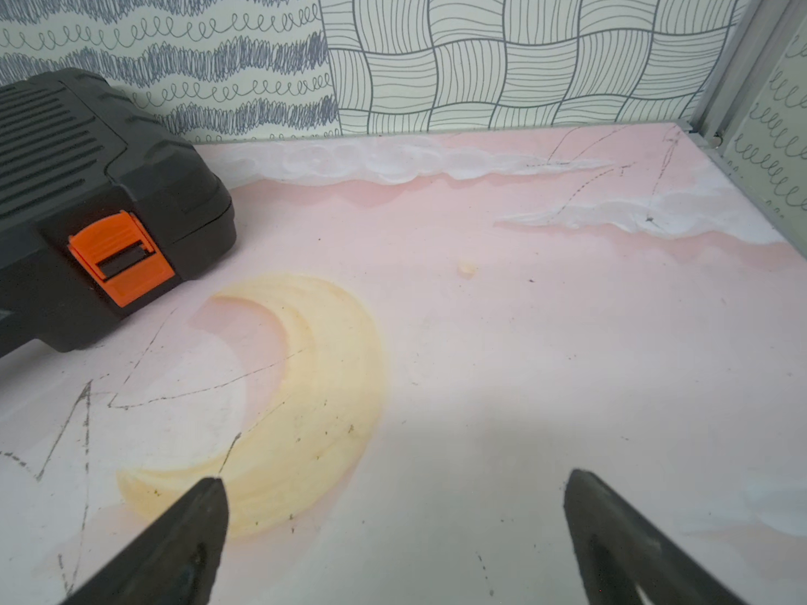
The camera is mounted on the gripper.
Operator: teleop check: sideways distance from claw to the black ribbed hard case at pixel (14, 193) in millimetres? Positive means right.
Robot: -214
Operator: What's the forward offset of the black ribbed hard case at pixel (14, 193) from the fingertips along the tool axis in millimetres?
Robot: 141
Operator: Relative to the claw's center line in the wrist camera, how far up or down is the black ribbed hard case at pixel (14, 193) in millimetres? Positive means up.
Robot: 40
